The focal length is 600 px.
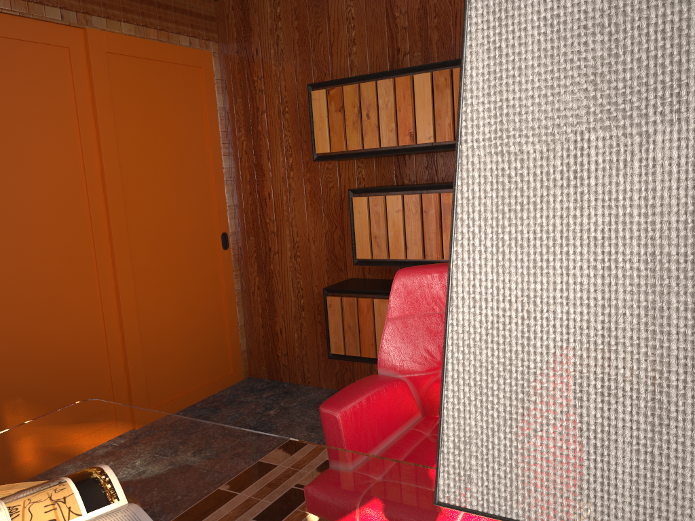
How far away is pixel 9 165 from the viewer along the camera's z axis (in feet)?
8.68

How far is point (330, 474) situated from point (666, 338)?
1.14 m

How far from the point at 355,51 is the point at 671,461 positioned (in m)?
3.19

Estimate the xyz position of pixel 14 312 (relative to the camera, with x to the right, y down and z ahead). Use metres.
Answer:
(-1.48, 0.23, 2.67)

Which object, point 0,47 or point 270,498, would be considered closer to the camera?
point 270,498

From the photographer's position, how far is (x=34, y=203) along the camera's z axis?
9.00ft

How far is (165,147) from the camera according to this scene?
3361 mm

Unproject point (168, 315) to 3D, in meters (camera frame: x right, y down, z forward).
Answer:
(-1.01, 0.31, 3.40)

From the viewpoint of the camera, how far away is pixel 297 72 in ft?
11.2

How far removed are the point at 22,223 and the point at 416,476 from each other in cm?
224

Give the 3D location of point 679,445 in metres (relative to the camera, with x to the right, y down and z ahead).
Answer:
(0.14, 0.08, 0.26)

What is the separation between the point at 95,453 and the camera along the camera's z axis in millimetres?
1486

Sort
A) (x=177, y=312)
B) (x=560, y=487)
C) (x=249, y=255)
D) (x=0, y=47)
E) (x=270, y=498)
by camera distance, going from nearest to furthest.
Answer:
1. (x=560, y=487)
2. (x=270, y=498)
3. (x=0, y=47)
4. (x=177, y=312)
5. (x=249, y=255)

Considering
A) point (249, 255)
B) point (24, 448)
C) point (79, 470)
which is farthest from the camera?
point (249, 255)

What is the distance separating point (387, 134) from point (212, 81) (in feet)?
4.53

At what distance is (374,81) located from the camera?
9.33 ft

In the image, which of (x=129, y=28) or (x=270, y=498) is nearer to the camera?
(x=270, y=498)

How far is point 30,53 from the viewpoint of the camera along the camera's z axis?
2.72 metres

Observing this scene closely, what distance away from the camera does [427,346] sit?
196cm

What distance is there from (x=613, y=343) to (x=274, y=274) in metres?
3.52

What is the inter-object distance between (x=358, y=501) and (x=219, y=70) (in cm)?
312

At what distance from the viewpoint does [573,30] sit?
0.27 meters

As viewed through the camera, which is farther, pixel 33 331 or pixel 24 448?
pixel 33 331
